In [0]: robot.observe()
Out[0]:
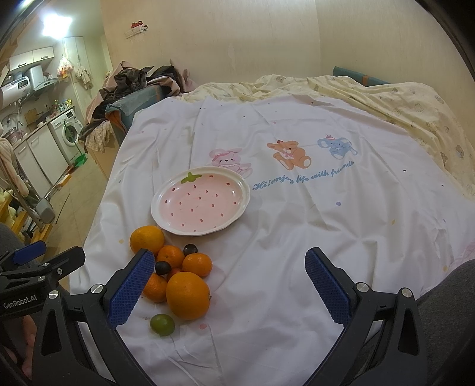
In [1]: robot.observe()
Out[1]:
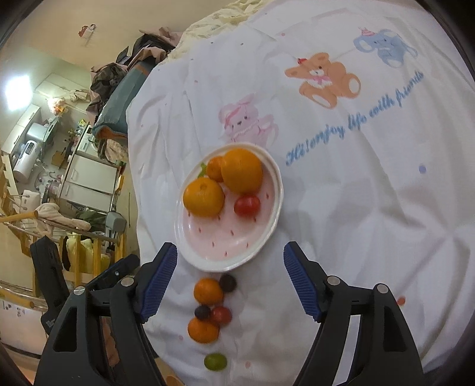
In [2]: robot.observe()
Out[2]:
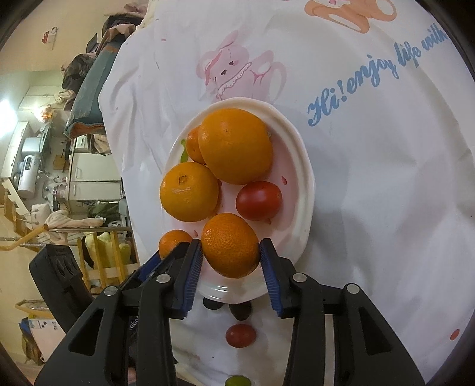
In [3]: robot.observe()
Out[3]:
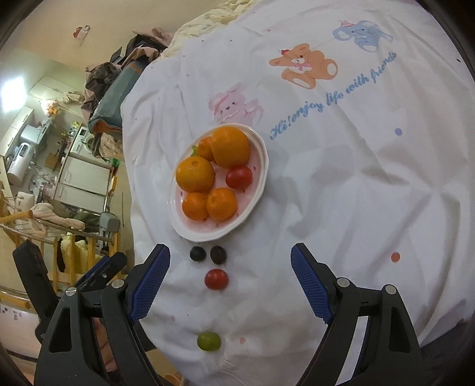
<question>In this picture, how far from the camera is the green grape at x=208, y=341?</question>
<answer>Approximately 18.5 centimeters.</answer>
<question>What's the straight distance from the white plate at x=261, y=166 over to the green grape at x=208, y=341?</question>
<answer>Approximately 24.4 centimeters.</answer>
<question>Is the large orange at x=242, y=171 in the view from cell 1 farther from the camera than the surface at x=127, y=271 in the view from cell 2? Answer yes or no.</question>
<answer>No.</answer>
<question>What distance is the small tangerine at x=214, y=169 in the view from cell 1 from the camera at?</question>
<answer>Approximately 27.7 centimeters.</answer>
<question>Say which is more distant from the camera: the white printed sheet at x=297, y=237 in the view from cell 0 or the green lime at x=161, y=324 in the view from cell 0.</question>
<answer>The white printed sheet.</answer>
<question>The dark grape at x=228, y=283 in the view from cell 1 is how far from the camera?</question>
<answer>Approximately 22.5 centimeters.</answer>
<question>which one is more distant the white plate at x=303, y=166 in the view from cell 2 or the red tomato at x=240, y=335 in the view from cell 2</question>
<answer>The red tomato.</answer>
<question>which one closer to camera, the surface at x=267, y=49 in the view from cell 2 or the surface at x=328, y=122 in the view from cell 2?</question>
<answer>The surface at x=328, y=122 in the view from cell 2.</answer>
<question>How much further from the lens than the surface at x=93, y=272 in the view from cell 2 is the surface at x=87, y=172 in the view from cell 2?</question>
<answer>Approximately 52.1 centimeters.</answer>
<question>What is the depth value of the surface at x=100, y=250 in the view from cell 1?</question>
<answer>Approximately 129.5 centimeters.</answer>
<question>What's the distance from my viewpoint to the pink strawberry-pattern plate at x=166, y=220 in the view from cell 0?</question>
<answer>Approximately 33.5 centimeters.</answer>
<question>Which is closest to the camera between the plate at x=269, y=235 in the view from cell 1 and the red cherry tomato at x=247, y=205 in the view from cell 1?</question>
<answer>The plate.</answer>
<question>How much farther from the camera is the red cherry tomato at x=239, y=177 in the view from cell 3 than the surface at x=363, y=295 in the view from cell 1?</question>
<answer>18.4 centimeters.</answer>
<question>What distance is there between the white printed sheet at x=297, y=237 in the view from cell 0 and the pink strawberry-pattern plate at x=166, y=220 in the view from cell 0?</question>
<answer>Approximately 23.8 centimeters.</answer>
